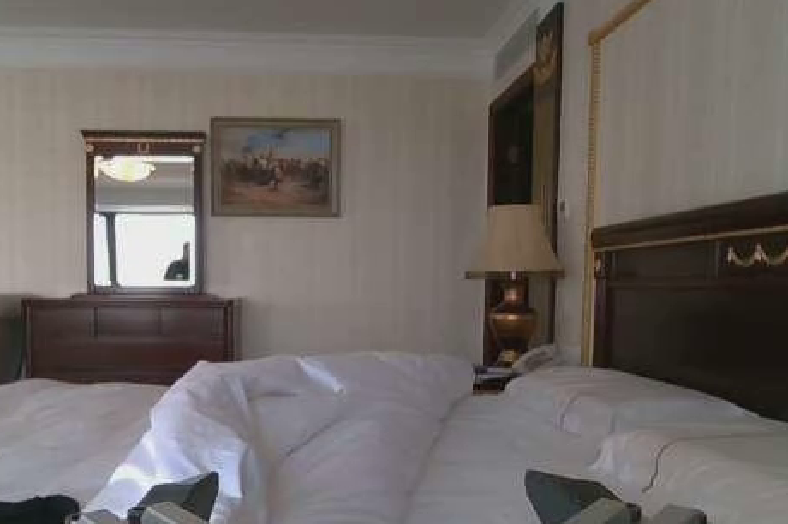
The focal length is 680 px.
Query: What's nearer the camera in this picture, the framed painting at (274, 166) or the bedside lamp at (518, 252)?
Result: the bedside lamp
Query: Could you tell me whether the framed painting at (274, 166) would fit into a gap 4 ft wide? Yes or no?
Result: yes
